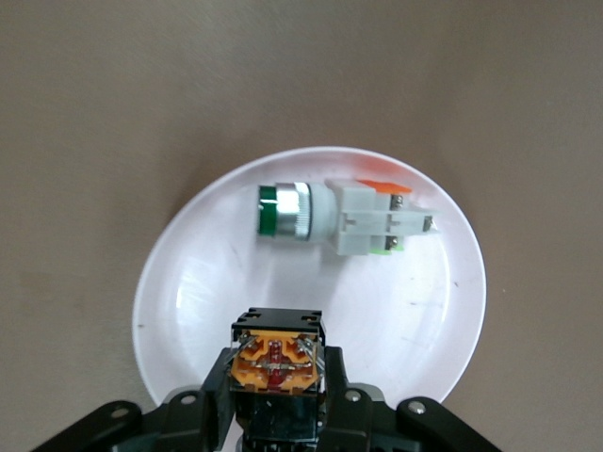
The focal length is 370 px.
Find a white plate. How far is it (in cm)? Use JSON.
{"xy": [188, 282], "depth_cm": 18.4}
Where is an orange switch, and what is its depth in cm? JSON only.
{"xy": [278, 356], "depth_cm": 13.3}
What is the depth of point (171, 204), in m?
0.18
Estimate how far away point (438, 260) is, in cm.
20.7
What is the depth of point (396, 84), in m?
0.18
